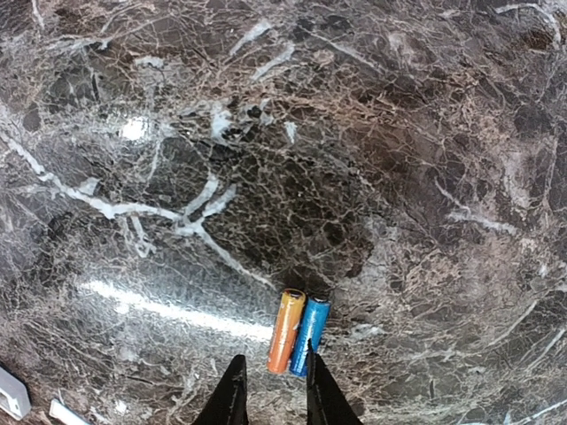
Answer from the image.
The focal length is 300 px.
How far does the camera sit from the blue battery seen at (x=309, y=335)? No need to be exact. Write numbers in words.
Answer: thirteen centimetres
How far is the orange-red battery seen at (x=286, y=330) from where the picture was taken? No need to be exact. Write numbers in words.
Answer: thirteen centimetres
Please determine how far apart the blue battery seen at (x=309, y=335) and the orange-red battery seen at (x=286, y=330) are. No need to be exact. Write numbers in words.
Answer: one centimetre
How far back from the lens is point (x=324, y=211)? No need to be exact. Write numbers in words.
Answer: thirteen centimetres
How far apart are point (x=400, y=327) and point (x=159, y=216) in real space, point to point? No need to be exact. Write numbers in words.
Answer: thirteen centimetres
